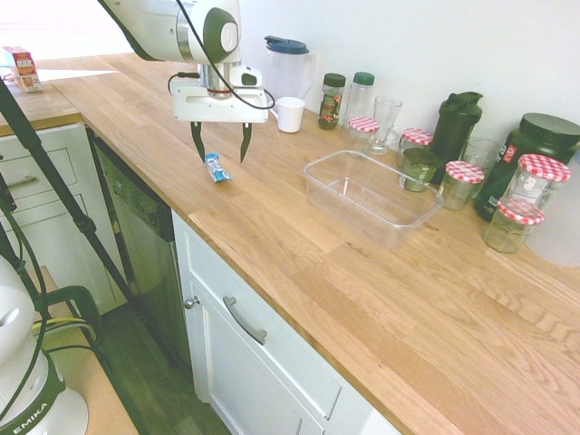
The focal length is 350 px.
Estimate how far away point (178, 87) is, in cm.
71.2
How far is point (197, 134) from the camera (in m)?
0.775
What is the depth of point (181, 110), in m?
0.736
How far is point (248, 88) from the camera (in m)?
0.719
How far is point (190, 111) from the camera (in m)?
0.739
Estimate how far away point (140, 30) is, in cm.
57.4
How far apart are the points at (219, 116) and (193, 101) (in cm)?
6.0
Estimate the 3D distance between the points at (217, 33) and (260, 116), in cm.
21.1
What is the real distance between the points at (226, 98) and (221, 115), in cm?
3.7
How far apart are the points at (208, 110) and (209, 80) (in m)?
0.069
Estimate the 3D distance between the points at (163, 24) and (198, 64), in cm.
12.8
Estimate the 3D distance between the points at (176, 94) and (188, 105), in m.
0.031
